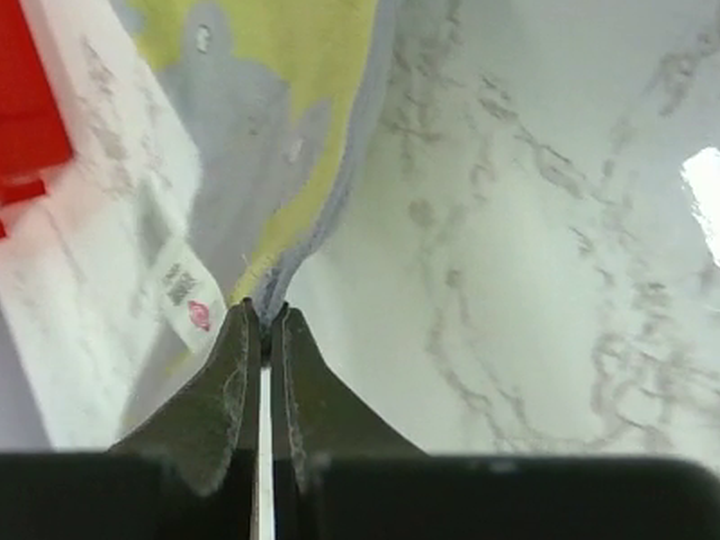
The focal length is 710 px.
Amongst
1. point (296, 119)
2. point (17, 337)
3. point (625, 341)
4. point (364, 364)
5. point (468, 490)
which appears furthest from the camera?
point (17, 337)

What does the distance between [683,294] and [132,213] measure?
1.213ft

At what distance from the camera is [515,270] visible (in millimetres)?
281

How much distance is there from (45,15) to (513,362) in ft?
1.401

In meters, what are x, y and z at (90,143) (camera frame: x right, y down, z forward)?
(-0.202, -0.095, 0.505)

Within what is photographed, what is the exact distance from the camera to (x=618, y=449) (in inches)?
10.85

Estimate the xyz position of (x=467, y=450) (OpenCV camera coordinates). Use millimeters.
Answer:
(47, 81, 330)

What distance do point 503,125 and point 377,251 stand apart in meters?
0.091

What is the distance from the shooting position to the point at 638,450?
0.270 meters

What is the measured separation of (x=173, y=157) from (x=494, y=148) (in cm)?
23.2

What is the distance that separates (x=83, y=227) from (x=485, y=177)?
0.393 metres

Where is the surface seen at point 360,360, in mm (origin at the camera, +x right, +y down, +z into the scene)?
(-1, 46, 363)

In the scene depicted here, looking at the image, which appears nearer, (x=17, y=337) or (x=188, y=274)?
(x=188, y=274)

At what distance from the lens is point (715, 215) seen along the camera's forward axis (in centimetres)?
22.5

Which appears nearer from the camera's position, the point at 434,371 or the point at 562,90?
the point at 562,90

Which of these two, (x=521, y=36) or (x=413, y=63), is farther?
(x=413, y=63)

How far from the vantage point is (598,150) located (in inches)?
9.58

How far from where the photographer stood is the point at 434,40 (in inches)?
10.73

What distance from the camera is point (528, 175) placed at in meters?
0.264

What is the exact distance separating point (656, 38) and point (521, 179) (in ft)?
0.220

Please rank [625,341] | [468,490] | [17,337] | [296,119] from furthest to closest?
1. [17,337]
2. [296,119]
3. [625,341]
4. [468,490]

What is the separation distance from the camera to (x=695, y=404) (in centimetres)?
24.9

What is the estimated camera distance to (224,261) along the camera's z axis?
41.4 cm
